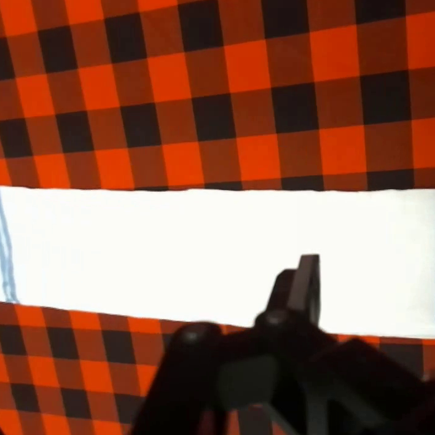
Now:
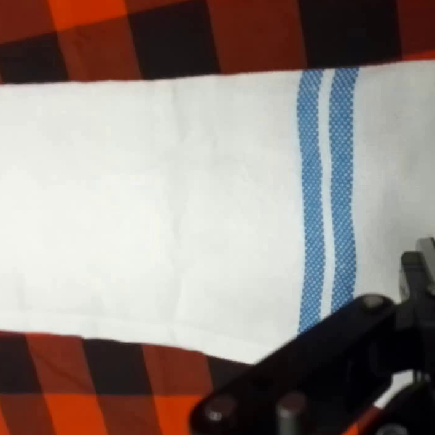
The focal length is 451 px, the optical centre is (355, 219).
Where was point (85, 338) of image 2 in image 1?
hidden
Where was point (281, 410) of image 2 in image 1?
on the gripper
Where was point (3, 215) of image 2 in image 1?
[272, 269]
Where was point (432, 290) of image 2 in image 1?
on the gripper
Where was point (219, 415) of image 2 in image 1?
on the gripper
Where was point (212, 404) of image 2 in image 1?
on the gripper
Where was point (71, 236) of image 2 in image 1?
hidden
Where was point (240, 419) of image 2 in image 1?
on the gripper
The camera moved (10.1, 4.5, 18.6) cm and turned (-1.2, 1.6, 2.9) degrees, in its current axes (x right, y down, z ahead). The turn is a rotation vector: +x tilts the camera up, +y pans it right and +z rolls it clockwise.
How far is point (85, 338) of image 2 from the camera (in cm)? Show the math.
Match in image 1: hidden, so can't triangulate
Estimated depth: about 27.0 cm
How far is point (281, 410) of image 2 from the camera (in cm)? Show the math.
Match in image 1: it moves with the camera, so can't triangulate
Estimated depth: about 8.7 cm
